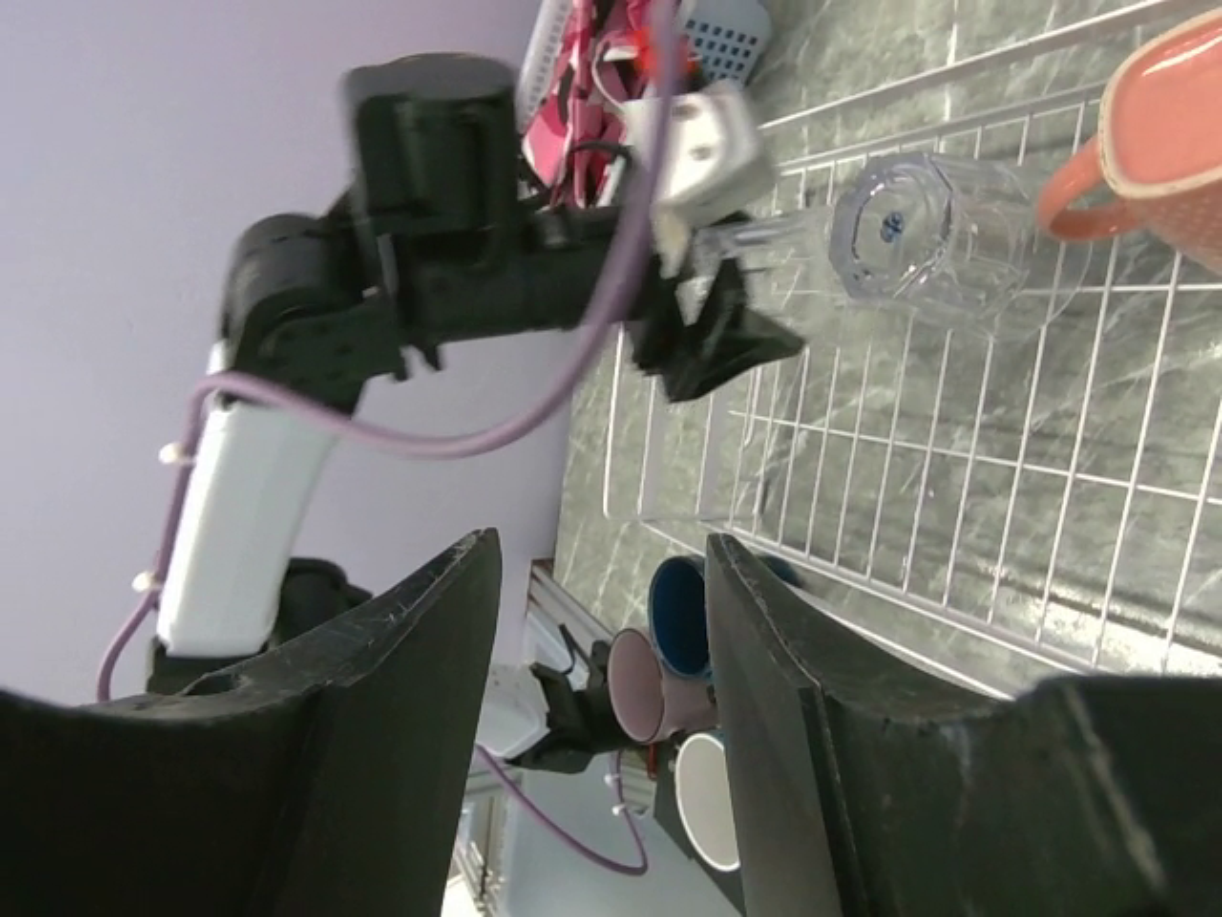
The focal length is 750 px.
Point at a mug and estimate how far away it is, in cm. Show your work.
Location: (701, 774)
Edge pixels: (695, 734), (713, 869)
Size in the image = sqrt((713 - 695)^2 + (869 - 734)^2) = 136 px
Physical size: about 8.3 cm
Distance = focal length * physical size / size in the image = 750 * 8.3 / 136 = 45.8 cm
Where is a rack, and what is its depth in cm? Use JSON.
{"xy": [999, 507], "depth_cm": 42.2}
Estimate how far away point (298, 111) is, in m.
0.745
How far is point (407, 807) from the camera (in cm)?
9.0
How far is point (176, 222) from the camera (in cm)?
71.6
